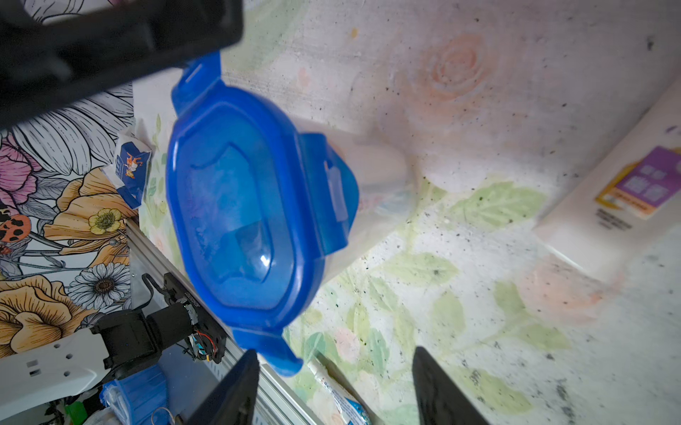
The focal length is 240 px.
Does the toothpaste tube at <351, 411> lie closer than 400 mm to the tips of the claw? Answer: yep
Left or right of the claw is the blue lid at <247, 179>? Answer: left
How far to go forward till I'm level with the blue lid at <247, 179>? Answer: 13 mm
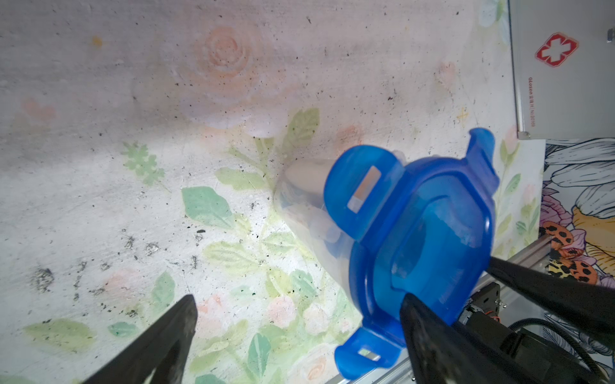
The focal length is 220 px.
Does the blue lid lie closer than 100 mm to the tips of the claw? Answer: yep
